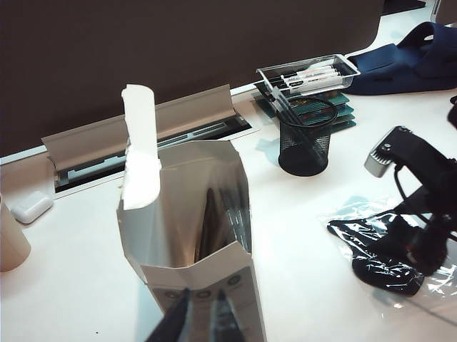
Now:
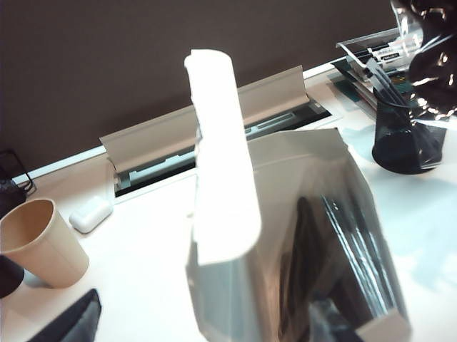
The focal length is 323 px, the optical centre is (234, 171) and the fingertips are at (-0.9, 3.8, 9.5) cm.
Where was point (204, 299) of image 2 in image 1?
[129, 234]
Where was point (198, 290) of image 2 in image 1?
[123, 224]
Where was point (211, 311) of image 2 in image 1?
[134, 241]
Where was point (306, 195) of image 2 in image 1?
[212, 186]
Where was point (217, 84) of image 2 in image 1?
[143, 111]
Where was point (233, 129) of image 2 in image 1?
[152, 140]
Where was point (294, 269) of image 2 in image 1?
[203, 238]
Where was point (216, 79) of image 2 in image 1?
[142, 108]
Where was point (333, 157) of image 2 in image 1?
[230, 160]
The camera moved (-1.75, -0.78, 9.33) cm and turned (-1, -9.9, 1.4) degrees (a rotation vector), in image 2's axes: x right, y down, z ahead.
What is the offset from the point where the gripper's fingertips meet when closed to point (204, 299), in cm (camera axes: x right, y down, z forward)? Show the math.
Match in image 1: (129, 234)
Lens distortion: small
With the camera's turn undone = (129, 234) rotated by (1, 9.9, -1.4) degrees = (190, 228)
Shift in y = 228 - 299 = -71 px
Pixels from centre = 228 - 171 = 57 px
Depth = (focal length × move down - pixels from centre × move ahead) / shift = (323 × (-0.78) - 57 × 9.33) / (-71) = (-251.94 - 531.81) / (-71) = -783.75 / (-71) = 11.0 cm
Right of the camera = (x - centre x) × depth / focal length = (204 - 234) × 11.0 / 323 = -1.0 cm
Down from the camera = (y - centre y) × depth / focal length = (299 - 171) × 11.0 / 323 = 4.4 cm
From the fingertips = (right, down, depth) - fingertips = (-1.0, 4.4, 11.0) - (-0.9, 3.8, 9.5) = (-0.1, 0.6, 1.5) cm
If I closed now, would that point be between the fingertips? maybe
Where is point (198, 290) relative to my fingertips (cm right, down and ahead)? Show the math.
Match in image 1: (123, 224)
Lens distortion: small
With the camera's turn undone = (123, 224) rotated by (1, 9.9, -1.4) degrees = (184, 218)
Shift in y = 218 - 290 = -72 px
Pixels from centre = 218 - 171 = 47 px
Depth = (focal length × move down - pixels from centre × move ahead) / shift = (323 × (-0.78) - 47 × 9.33) / (-72) = (-251.94 - 438.51) / (-72) = -690.45 / (-72) = 9.6 cm
Right of the camera = (x - centre x) × depth / focal length = (198 - 234) × 9.6 / 323 = -1.1 cm
Down from the camera = (y - centre y) × depth / focal length = (290 - 171) × 9.6 / 323 = 3.5 cm
From the fingertips = (right, down, depth) - fingertips = (-1.1, 3.5, 9.6) - (-0.9, 3.8, 9.5) = (-0.2, -0.3, 0.1) cm
If I closed now, would that point be between the fingertips? yes
